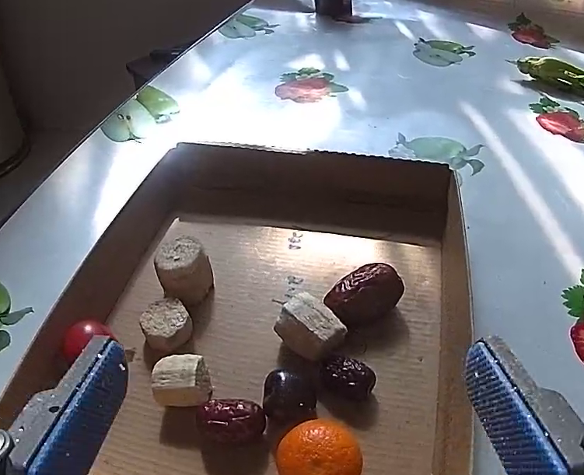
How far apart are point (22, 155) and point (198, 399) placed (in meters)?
1.987

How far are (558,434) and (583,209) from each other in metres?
0.306

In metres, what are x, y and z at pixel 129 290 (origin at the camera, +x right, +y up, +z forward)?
(-0.102, -0.034, 0.289)

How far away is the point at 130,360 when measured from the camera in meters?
0.250

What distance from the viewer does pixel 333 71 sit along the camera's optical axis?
506mm

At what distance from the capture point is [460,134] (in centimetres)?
39.9

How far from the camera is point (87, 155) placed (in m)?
0.366

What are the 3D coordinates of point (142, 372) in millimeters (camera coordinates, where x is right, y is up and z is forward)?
(-80, -74, 243)

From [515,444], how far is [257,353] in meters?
0.178

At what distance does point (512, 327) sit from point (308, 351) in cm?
12.1

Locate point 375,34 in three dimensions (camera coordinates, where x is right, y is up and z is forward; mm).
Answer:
(111, 270, 591)

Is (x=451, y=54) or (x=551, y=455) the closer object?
(x=551, y=455)

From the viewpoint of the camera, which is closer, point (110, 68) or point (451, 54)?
point (451, 54)

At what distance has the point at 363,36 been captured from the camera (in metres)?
0.583

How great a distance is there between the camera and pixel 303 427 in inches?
7.44

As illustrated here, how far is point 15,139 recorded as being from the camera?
179.2 centimetres

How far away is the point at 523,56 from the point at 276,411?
0.548 meters

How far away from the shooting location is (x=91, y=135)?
0.378 m

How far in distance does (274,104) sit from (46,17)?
1598 mm

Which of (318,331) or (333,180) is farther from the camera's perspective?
(333,180)

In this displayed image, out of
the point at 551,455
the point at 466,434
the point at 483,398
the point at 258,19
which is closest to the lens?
the point at 551,455

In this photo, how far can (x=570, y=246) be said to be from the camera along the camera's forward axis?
0.963 ft

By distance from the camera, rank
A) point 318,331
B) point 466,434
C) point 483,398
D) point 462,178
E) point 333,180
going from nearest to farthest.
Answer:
point 483,398 < point 466,434 < point 318,331 < point 333,180 < point 462,178
